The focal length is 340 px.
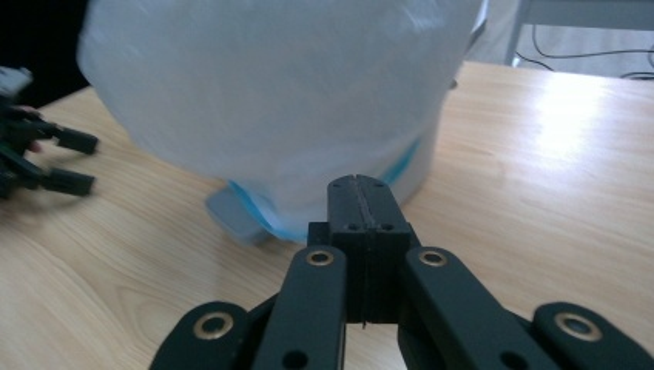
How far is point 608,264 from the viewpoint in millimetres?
230

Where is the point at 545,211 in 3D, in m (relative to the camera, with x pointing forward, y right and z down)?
(0.270, 0.177, 0.022)

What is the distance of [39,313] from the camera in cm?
25.2

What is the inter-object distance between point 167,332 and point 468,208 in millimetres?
249

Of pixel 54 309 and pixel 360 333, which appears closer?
pixel 360 333

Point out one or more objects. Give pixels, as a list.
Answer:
- clear plastic bag (278,99)

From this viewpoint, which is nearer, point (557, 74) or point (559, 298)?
point (559, 298)

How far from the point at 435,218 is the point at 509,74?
292mm

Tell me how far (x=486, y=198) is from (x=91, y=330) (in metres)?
0.323

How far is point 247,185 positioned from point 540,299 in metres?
0.213

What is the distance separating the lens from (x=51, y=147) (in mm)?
440

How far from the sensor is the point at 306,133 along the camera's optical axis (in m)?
0.179

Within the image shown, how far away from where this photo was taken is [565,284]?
223 mm

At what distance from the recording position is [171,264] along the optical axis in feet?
0.896

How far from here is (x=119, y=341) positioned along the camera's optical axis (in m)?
0.228

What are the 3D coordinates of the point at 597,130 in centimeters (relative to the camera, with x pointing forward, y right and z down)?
(33.9, 27.6, -5.5)

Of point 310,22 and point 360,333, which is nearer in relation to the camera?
point 310,22

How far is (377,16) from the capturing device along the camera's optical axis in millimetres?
137
